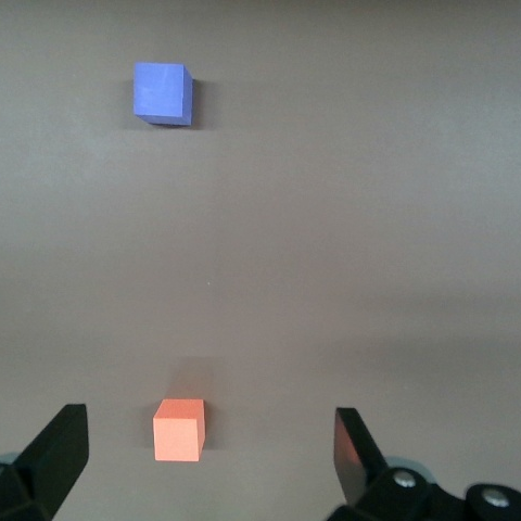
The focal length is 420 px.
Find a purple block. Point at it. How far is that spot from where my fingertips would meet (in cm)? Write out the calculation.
Where the fingertips would meet: at (214, 415), depth ≈ 16.4 cm
Purple block: at (160, 93), depth ≈ 49.6 cm
Forward = object depth - fingertip depth = 49.6 - 16.4 = 33.2 cm
Right of the fingertips ≈ -8.7 cm
Down from the fingertips ≈ -25.9 cm
Straight-line distance = √(forward² + right² + down²) = √(33.2² + (-8.7)² + (-25.9)²) = 43.0 cm
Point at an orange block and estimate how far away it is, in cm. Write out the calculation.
Location: (180, 429)
Opposite edges: (179, 398), (179, 461)
Apparent span = 461 - 398 = 63 px
True span ≈ 8.4 cm
Distance = focal length · true span / apparent span = 420 · 8.4 / 63 = 56.0 cm
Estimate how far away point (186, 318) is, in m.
0.60
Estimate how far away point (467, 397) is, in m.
0.60
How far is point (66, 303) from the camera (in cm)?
60.6
